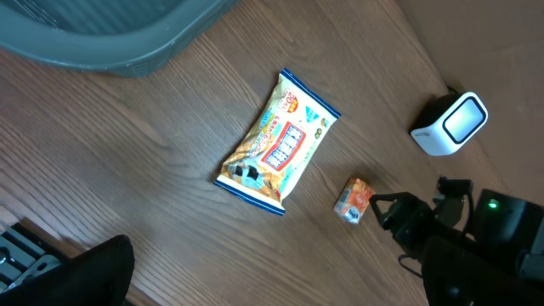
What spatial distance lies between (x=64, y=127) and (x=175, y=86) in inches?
6.26

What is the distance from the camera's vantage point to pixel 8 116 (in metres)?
0.350

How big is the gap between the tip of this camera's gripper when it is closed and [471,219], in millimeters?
342

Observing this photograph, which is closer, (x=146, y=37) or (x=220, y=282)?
(x=146, y=37)

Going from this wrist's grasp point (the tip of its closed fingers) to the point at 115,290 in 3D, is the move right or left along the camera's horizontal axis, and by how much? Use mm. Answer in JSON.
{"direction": "left", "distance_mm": 48}

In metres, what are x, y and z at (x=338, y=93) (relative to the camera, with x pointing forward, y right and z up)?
(0.533, 0.126, 0.118)

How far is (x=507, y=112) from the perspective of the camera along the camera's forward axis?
590mm

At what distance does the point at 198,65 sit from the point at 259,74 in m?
0.102

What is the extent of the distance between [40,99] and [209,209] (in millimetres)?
275

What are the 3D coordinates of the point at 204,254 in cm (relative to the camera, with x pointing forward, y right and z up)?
(44.8, -11.2, -16.4)

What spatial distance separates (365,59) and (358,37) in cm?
4.6

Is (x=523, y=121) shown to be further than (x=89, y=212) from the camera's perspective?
Yes

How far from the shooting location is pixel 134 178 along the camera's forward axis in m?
0.407

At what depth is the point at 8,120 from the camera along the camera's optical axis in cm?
35.1

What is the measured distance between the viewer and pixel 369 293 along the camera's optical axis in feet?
1.892

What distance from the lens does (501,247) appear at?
301mm

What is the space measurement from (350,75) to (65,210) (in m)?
0.522

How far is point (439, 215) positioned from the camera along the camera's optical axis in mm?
401

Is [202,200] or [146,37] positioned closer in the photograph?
[146,37]

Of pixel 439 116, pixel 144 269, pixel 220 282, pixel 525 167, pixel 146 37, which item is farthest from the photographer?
pixel 525 167

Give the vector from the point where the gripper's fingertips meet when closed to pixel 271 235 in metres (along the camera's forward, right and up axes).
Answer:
(0.395, -0.002, -0.110)

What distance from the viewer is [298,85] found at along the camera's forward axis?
0.469 m

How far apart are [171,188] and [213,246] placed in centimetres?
11.8

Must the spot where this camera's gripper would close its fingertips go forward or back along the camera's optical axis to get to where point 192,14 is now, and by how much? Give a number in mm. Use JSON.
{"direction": "forward", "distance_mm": 223}

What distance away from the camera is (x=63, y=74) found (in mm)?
370

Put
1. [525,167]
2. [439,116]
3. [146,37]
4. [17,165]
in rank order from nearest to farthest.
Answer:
[146,37], [17,165], [439,116], [525,167]

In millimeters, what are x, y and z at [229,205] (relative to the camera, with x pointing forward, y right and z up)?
(459, -74, -85)
